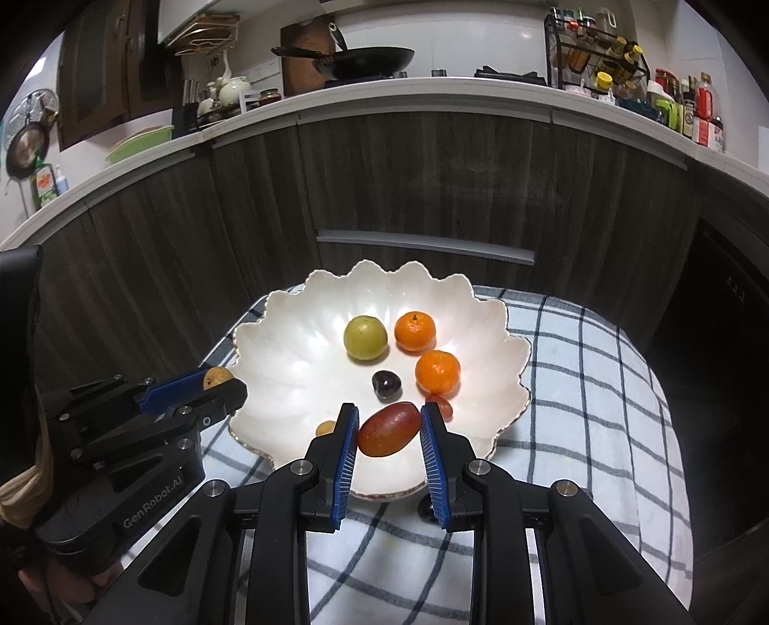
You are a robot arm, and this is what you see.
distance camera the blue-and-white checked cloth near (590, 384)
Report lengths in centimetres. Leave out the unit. 27.6
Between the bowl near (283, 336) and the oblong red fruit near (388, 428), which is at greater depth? bowl
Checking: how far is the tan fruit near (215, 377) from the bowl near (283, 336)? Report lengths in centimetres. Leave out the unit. 17.2
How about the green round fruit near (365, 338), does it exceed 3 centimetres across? Yes.
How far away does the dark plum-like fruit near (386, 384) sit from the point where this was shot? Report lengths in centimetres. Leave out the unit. 27.6
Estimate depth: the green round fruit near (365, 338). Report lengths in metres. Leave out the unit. 0.306
